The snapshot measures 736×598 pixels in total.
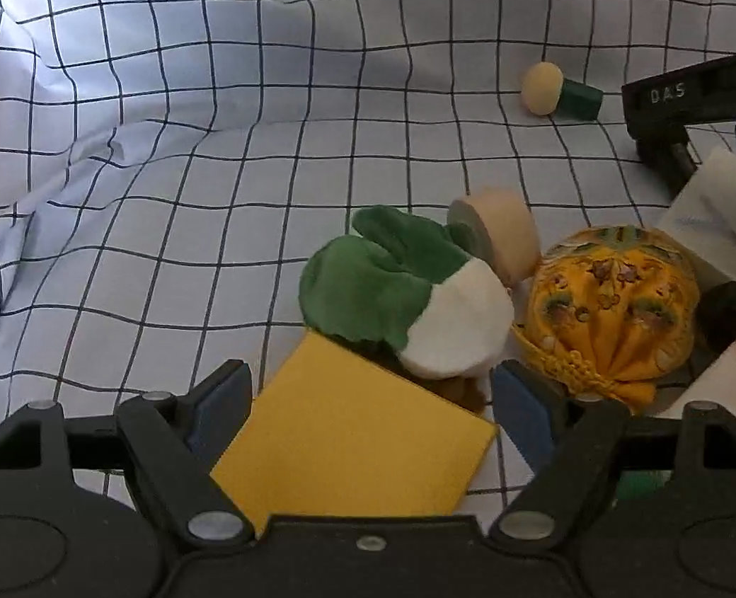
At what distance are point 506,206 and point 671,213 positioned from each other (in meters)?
0.08

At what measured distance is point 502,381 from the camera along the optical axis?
0.415 feet

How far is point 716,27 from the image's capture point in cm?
29.4

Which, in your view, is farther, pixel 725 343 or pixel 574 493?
pixel 725 343

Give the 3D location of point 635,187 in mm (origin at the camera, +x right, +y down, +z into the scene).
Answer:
(167, -66, 293)

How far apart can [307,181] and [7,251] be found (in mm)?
186

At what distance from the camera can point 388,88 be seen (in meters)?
0.35

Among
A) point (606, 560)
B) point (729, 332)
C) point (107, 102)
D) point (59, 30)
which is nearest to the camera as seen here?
point (606, 560)

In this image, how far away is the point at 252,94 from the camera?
0.34 metres

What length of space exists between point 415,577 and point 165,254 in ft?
0.83

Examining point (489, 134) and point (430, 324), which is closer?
point (430, 324)

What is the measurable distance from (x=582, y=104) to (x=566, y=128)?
0.071ft

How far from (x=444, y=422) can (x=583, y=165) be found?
0.20 metres

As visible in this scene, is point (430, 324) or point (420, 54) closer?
point (430, 324)

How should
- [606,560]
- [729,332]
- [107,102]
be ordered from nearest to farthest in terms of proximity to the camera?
[606,560]
[729,332]
[107,102]

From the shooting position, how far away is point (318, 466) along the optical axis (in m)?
0.18

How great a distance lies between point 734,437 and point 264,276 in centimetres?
22.9

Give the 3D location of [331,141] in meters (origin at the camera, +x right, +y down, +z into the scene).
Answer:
(-0.023, -0.099, 0.323)

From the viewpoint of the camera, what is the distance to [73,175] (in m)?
0.29

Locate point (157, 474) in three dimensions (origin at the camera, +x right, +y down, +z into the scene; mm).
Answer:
(-31, 27, 72)

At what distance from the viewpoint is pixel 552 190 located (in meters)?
0.29

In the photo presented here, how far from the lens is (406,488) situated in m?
0.17

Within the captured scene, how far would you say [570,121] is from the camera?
1.096 feet
